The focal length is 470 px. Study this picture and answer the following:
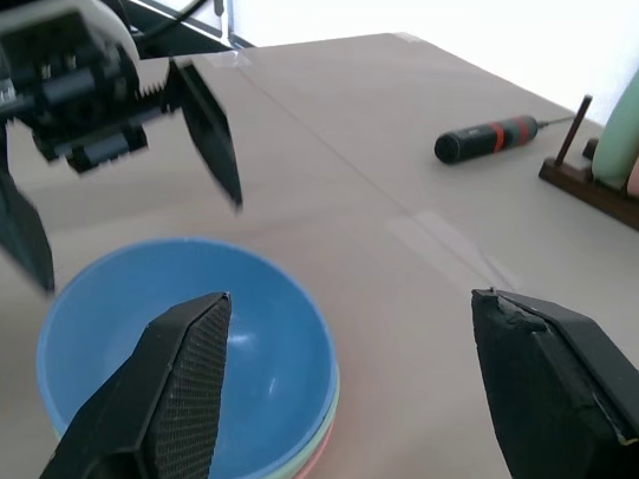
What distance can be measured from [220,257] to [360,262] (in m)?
0.160

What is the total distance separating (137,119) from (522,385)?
19.0cm

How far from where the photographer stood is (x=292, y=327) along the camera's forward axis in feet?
0.851

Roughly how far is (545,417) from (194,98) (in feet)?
0.596

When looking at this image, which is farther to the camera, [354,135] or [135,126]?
[354,135]

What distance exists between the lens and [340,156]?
1.711 ft

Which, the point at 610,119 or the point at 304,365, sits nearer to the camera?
the point at 304,365

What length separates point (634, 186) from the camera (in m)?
0.447

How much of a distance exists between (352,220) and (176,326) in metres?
0.365

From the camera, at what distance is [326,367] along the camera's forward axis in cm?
22.9

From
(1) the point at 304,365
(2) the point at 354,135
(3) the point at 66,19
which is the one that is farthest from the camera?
(2) the point at 354,135

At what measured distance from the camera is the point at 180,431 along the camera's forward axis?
0.067m

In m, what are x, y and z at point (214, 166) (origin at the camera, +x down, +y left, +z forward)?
(-0.032, 0.047, 0.206)

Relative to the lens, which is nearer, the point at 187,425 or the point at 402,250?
the point at 187,425

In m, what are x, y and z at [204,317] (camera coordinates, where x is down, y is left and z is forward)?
(0.014, 0.021, 0.084)

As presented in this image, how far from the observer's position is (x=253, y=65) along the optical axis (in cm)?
69.9

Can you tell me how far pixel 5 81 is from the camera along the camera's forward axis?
0.176 meters

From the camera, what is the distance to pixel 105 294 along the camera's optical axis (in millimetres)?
234

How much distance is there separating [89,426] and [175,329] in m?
0.021

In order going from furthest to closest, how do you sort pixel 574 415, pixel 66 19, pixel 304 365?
1. pixel 304 365
2. pixel 66 19
3. pixel 574 415

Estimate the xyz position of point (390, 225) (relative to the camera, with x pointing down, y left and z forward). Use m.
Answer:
(-0.012, -0.066, 0.437)

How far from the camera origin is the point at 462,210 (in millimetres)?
468

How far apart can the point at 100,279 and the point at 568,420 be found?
0.727 feet
